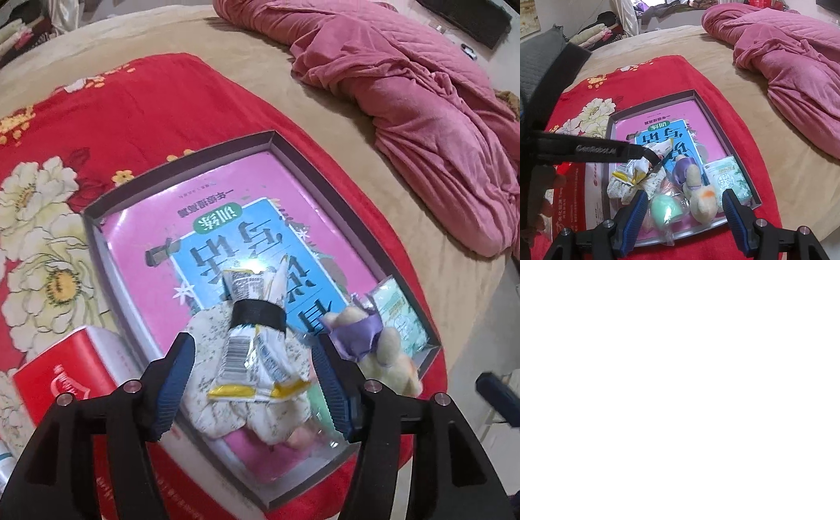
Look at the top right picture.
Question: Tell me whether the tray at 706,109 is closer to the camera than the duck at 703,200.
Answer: No.

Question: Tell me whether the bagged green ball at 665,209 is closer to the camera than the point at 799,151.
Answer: Yes.

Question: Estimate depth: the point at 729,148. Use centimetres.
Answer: 25.2

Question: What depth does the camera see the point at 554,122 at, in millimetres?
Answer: 481

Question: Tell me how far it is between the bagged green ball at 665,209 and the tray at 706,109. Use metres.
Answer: 0.227

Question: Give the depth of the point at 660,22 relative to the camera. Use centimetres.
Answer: 229.1

